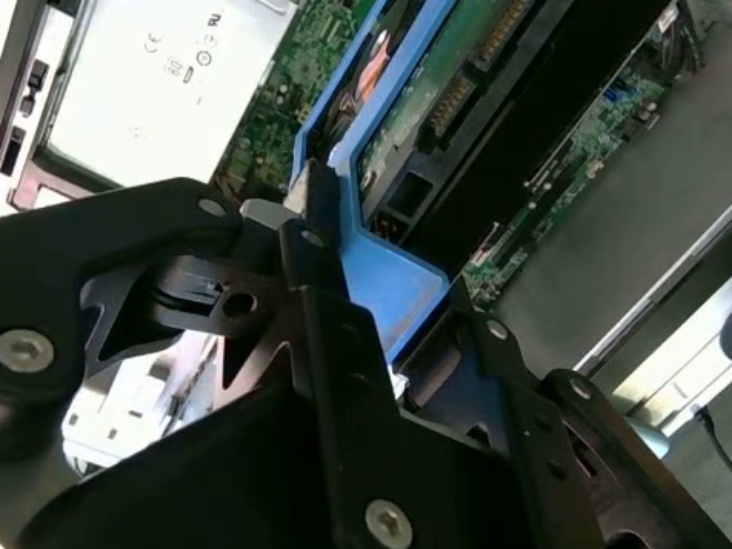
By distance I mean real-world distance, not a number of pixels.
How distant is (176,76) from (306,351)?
22.4 cm

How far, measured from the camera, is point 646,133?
1.418ft

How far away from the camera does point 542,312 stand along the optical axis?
1.443 feet

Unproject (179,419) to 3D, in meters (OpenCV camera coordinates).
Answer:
(-0.171, 0.132, 0.546)

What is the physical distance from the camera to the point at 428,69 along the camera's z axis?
0.459ft

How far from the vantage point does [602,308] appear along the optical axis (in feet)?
1.219

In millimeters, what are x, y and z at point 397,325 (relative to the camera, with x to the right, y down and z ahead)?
(7, 11, 130)

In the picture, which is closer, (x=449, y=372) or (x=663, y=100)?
(x=449, y=372)

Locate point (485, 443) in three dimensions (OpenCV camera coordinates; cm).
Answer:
(1.9, 2.7, 9.8)

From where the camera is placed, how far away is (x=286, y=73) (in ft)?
1.345

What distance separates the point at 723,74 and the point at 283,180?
29.5cm

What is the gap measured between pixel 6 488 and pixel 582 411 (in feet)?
0.309

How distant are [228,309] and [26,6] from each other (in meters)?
0.208

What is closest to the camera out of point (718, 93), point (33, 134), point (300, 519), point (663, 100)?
point (300, 519)

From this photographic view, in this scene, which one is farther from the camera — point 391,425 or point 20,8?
point 20,8

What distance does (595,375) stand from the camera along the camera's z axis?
35.6cm

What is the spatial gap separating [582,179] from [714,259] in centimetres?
15.6

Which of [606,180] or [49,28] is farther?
[606,180]

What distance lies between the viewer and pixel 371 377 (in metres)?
0.084

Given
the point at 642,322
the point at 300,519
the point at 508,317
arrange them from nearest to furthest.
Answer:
the point at 300,519 → the point at 642,322 → the point at 508,317

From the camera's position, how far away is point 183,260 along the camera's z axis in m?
0.099

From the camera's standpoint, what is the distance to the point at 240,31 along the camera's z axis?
0.859ft

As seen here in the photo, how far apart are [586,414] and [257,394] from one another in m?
0.065
